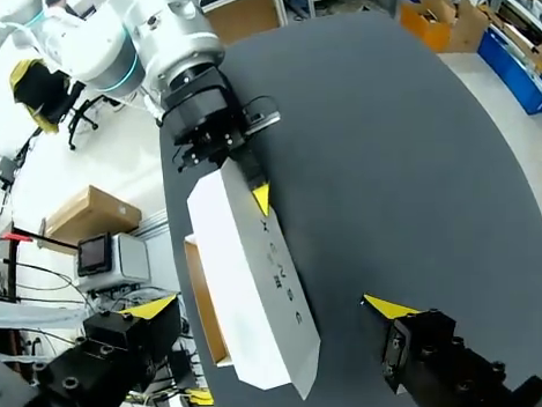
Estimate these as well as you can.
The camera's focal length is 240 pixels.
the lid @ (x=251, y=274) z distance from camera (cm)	17.6
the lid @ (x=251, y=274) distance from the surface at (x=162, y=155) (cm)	39.7
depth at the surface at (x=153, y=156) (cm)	151.0
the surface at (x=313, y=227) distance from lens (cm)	35.5
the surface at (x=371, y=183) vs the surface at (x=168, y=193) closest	surface at (x=371, y=183)
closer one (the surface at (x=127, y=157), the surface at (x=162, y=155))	surface at (x=162, y=155)
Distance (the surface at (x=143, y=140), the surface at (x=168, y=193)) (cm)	146.2
